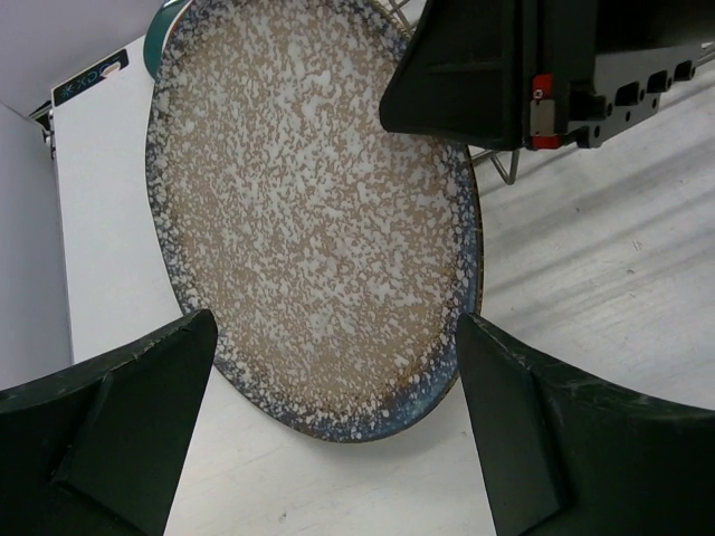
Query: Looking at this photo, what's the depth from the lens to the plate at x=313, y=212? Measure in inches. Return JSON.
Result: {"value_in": 9.9}
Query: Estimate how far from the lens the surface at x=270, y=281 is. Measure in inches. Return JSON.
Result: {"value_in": 11.5}
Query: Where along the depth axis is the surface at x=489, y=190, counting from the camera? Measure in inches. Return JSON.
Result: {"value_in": 13.4}
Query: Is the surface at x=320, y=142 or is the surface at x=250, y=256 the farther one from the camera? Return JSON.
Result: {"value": "surface at x=250, y=256"}
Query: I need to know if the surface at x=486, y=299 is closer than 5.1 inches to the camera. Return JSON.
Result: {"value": false}
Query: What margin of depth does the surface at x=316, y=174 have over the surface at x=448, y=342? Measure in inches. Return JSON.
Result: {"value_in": 1.3}
